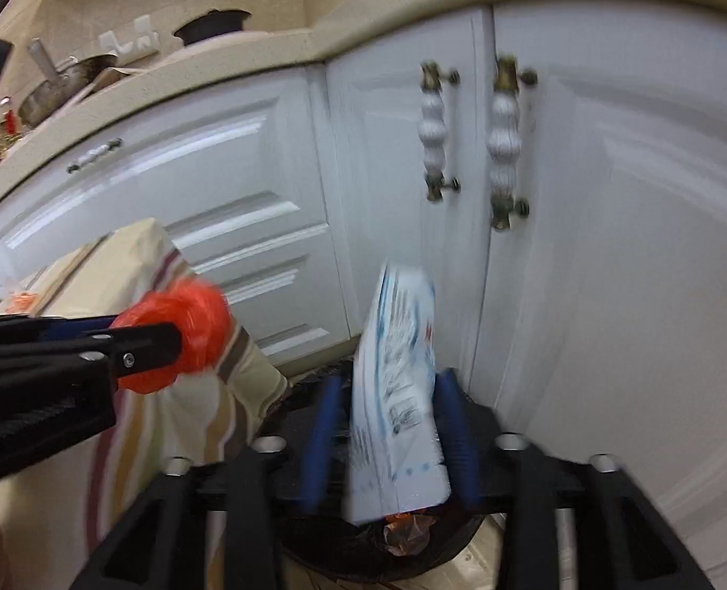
Looking through the camera, point (430, 487) is about 3 inches away.
The distance between the camera and point (505, 173) comes out to 7 inches.
The z-distance from the camera to point (335, 245) is 26 inches.
